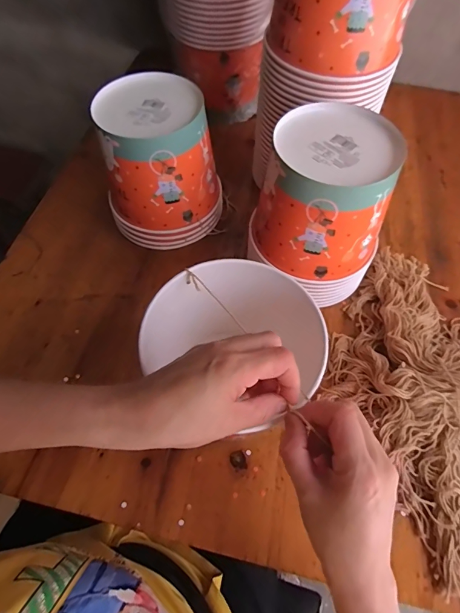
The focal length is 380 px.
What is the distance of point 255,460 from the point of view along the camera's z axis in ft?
1.331

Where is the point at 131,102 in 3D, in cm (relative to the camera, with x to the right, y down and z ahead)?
(-11.8, -24.4, 44.9)

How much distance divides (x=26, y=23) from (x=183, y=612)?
3.928 feet

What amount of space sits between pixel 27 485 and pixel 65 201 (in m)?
0.391

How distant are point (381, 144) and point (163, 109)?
9.95 inches

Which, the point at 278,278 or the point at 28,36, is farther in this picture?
the point at 28,36

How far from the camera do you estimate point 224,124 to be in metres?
0.675

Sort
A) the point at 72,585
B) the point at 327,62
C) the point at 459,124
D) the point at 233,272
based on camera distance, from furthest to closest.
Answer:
the point at 459,124 → the point at 327,62 → the point at 233,272 → the point at 72,585

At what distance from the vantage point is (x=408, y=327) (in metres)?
0.449

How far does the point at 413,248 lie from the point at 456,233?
8.0 cm

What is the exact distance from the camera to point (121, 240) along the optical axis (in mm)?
540

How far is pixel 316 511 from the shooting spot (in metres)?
0.254

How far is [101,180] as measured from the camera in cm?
56.0

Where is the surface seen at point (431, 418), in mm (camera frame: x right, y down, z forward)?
(207, 115, 386)

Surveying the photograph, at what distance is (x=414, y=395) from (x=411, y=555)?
0.153 m

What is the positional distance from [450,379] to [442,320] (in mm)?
111

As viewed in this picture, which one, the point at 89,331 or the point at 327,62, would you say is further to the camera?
the point at 89,331

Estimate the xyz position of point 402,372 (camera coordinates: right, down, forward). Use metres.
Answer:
(0.185, 0.071, 0.402)

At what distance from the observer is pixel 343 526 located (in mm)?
245

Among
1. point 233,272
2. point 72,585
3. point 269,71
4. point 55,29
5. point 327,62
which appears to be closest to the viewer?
point 72,585

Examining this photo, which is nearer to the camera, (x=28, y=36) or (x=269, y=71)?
(x=269, y=71)

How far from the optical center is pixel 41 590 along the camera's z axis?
245 mm

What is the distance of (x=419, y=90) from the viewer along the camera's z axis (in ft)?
2.516
